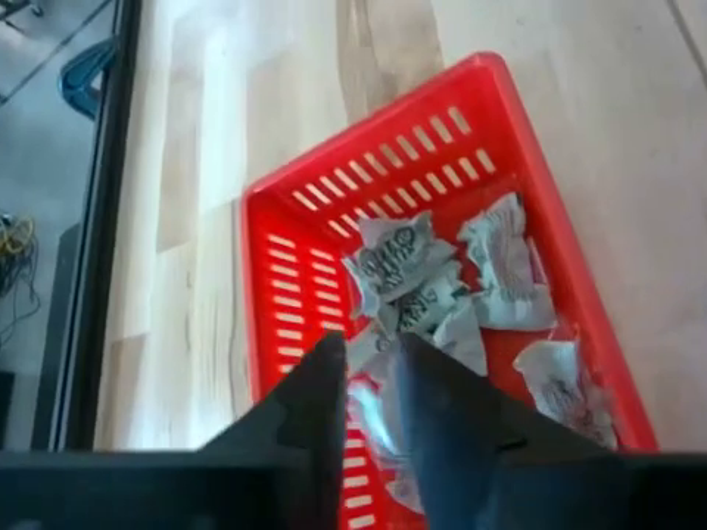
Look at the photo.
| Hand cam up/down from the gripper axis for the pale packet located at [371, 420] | Down |
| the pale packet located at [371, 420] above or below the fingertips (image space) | Below |
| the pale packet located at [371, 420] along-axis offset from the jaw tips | 4.0 cm |
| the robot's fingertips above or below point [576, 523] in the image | Above |
